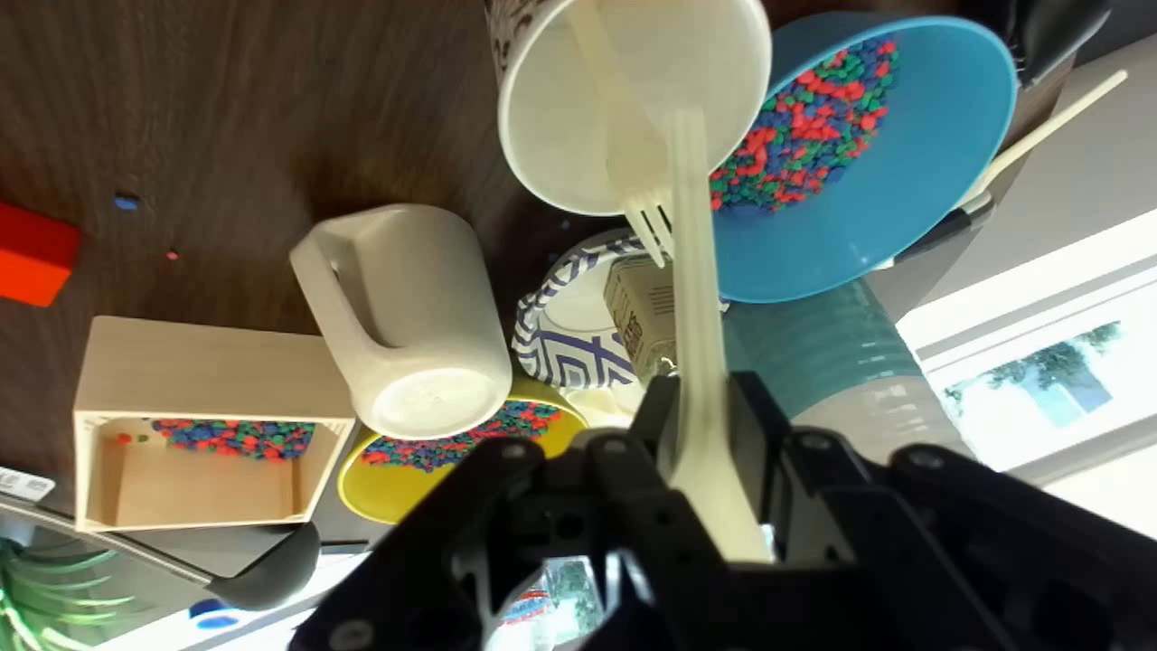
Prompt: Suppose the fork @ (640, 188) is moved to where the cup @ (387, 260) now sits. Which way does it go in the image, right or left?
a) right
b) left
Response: b

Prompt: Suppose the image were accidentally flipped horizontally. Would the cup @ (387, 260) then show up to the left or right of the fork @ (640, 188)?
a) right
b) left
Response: a

